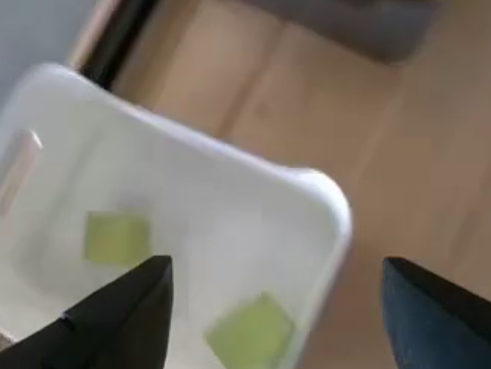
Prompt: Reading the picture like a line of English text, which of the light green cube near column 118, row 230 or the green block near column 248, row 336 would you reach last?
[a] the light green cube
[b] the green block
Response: b

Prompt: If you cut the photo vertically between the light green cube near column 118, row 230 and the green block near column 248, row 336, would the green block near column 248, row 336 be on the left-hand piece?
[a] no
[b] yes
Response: a

